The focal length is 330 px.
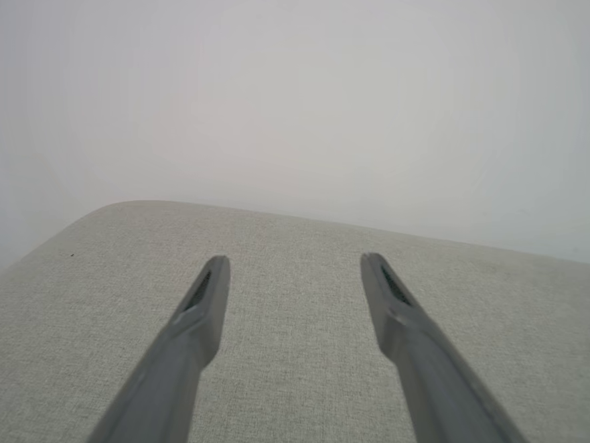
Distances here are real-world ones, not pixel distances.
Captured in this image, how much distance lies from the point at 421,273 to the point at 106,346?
32.8 cm

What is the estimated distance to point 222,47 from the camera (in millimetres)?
563

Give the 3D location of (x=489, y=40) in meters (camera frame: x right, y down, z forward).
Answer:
(0.329, -0.307, 0.551)

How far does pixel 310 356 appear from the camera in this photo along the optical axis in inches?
10.16

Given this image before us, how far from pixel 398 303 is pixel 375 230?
43.1 centimetres

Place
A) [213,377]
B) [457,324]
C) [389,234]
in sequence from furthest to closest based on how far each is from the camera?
1. [389,234]
2. [457,324]
3. [213,377]

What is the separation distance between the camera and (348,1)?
1.760ft

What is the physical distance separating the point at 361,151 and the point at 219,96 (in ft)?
0.910

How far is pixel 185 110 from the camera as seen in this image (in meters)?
0.603

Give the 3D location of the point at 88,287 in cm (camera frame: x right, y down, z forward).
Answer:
(-20.0, 6.4, 31.3)

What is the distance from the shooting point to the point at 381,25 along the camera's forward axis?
0.547 m

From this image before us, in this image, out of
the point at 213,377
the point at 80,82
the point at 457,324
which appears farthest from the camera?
the point at 80,82

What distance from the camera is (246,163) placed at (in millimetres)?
638

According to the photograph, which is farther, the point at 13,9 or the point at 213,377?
the point at 13,9

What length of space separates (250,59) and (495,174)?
0.509 m

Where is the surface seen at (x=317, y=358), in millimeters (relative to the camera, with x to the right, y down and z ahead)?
(18, 110, 258)

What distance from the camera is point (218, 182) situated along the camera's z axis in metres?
0.653

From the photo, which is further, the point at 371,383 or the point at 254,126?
the point at 254,126

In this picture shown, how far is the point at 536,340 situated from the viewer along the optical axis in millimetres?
299

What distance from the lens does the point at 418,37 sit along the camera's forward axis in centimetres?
55.3

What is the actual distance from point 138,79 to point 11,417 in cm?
54.7

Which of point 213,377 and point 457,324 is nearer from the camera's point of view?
point 213,377

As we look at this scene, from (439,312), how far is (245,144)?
454 mm
